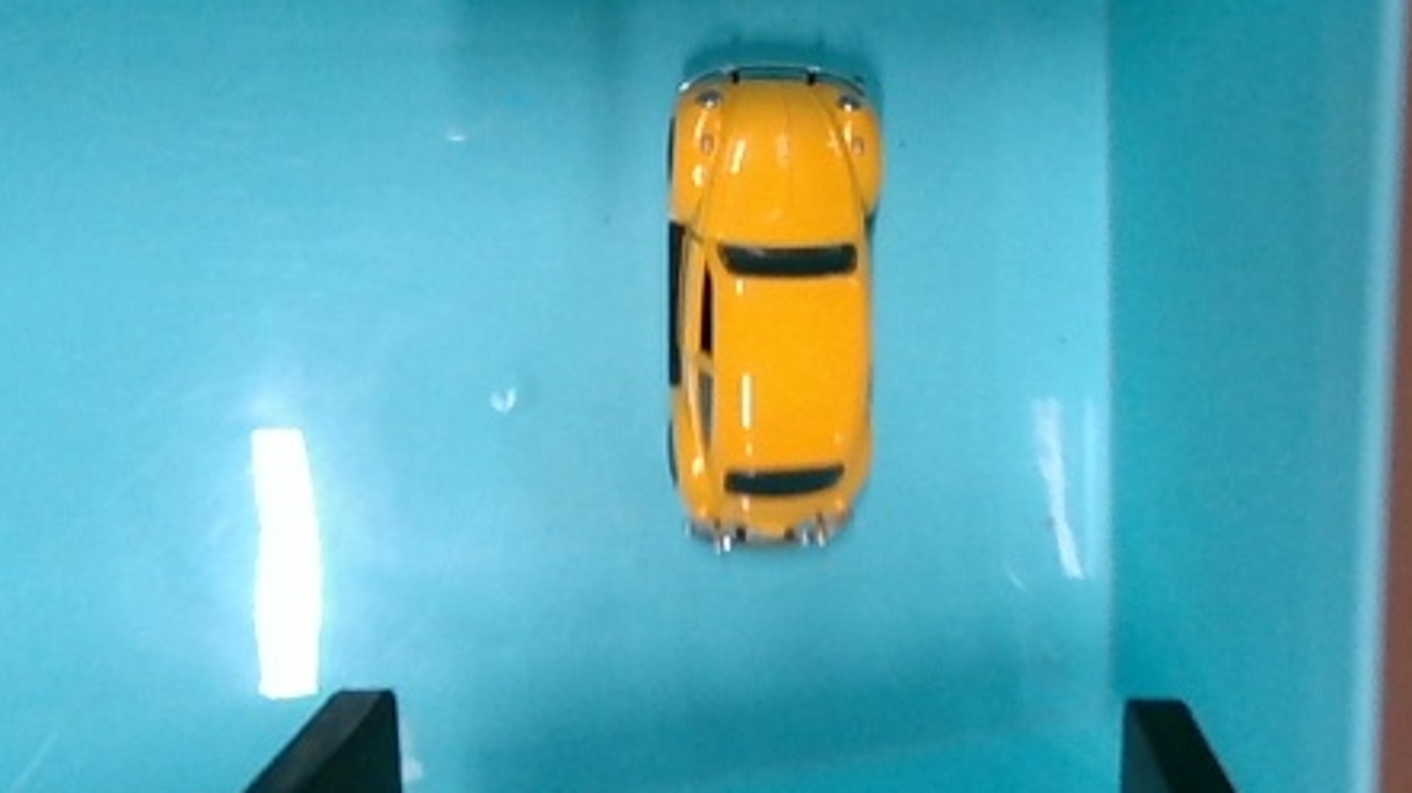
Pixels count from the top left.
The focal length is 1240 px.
Find the true width of the car located at <772, 154>.
(a) 0.02 metres
(b) 0.01 metres
(c) 0.03 metres
(d) 0.04 metres
-> (d)
Estimate the actual length of the car located at <772, 154>.
(a) 0.11 metres
(b) 0.20 metres
-> (a)
